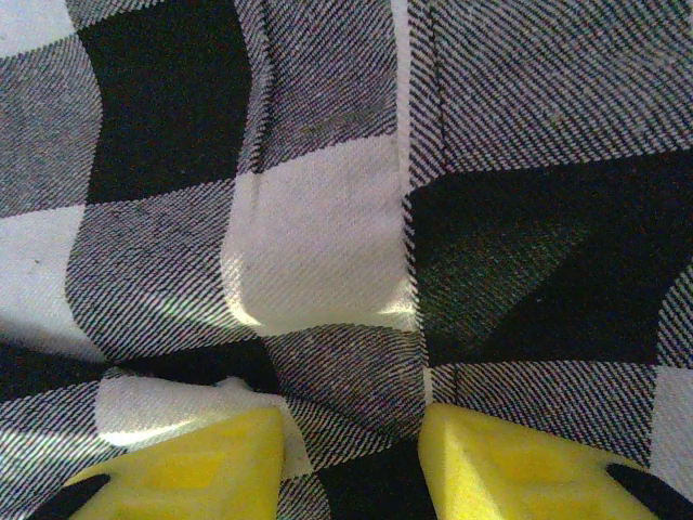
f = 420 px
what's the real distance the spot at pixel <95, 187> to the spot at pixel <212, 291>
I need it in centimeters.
They're about 4.5 cm apart.
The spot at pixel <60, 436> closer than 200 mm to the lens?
yes
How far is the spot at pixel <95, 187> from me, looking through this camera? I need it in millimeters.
About 105 mm from the camera.
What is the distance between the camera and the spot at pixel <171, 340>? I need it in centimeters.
9.6 cm from the camera.
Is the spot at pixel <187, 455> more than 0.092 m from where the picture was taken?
no
